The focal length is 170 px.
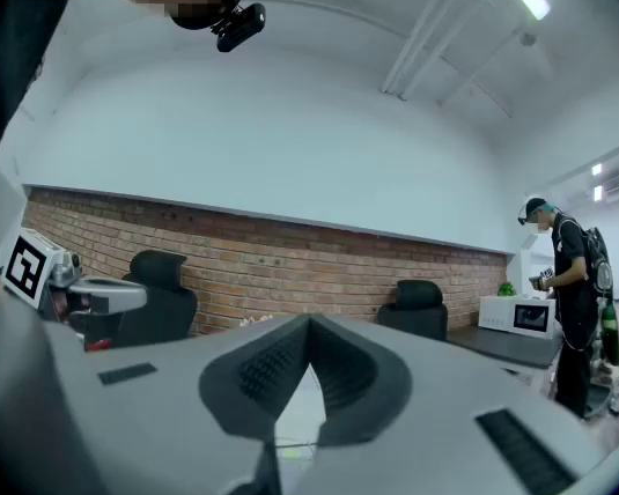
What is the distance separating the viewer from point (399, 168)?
1062 mm

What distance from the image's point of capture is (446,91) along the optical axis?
120.8 cm

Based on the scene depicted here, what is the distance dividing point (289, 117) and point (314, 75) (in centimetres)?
61.9

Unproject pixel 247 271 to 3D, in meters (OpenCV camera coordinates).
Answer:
(-0.336, 0.132, 0.915)

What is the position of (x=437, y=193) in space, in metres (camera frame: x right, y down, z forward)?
(0.987, -0.390, 1.112)

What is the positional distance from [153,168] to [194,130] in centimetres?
33.7

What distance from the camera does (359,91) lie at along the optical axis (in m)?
1.125

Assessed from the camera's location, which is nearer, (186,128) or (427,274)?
(186,128)

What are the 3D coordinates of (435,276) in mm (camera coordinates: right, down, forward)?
(956, 245, 1164)

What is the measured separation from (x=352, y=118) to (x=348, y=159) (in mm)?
400

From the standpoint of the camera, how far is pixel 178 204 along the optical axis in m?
0.782

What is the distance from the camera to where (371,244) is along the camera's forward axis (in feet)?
3.572

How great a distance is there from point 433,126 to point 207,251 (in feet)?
7.241

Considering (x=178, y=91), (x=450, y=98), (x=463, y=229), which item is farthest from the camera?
(x=450, y=98)

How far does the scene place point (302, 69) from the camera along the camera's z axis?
1.035 meters

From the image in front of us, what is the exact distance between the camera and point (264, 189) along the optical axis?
848 mm

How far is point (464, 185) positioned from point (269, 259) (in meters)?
1.785

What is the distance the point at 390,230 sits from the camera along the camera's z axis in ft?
3.177

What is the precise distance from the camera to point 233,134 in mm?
848

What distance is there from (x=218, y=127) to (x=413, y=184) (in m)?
1.347

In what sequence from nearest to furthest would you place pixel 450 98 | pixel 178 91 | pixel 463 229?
pixel 178 91 → pixel 463 229 → pixel 450 98

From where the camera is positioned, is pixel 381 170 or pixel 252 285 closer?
pixel 252 285

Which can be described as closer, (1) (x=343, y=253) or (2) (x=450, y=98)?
(1) (x=343, y=253)
